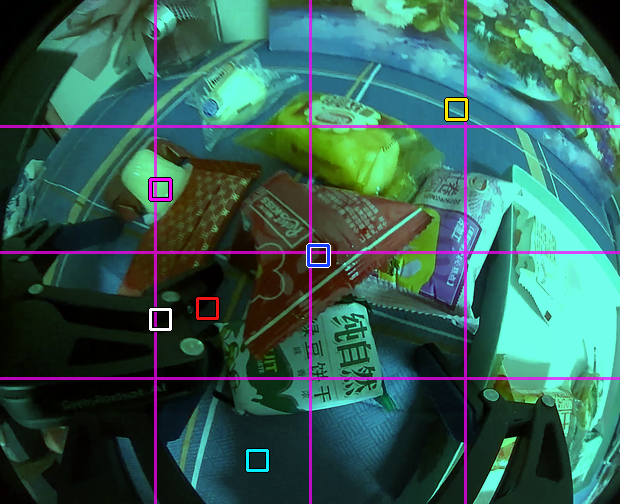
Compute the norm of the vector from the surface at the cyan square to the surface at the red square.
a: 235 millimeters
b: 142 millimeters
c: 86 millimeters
c: 86 millimeters
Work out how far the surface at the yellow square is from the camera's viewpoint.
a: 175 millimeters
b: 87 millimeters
a: 175 millimeters
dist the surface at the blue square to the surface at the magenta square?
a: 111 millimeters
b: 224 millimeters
a: 111 millimeters
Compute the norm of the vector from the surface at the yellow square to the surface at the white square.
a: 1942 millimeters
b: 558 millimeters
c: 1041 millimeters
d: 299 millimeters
d: 299 millimeters
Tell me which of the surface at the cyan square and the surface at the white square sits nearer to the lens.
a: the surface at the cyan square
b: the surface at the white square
b: the surface at the white square
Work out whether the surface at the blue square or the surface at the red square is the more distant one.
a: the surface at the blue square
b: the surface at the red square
b: the surface at the red square
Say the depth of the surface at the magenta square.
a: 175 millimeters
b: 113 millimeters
b: 113 millimeters
